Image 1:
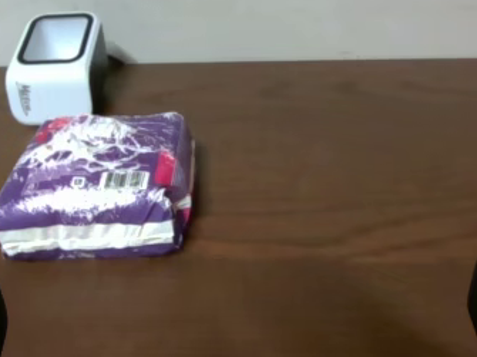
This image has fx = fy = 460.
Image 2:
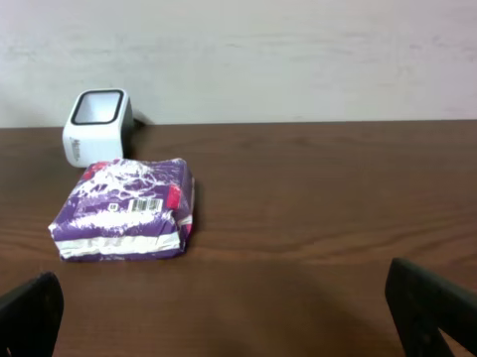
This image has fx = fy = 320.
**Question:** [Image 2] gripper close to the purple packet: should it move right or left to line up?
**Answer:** left

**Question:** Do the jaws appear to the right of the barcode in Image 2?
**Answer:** yes

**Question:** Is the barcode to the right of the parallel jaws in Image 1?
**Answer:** no

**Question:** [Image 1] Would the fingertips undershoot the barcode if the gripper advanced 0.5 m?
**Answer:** no

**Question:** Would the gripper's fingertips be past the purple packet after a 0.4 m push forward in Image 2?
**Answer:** yes

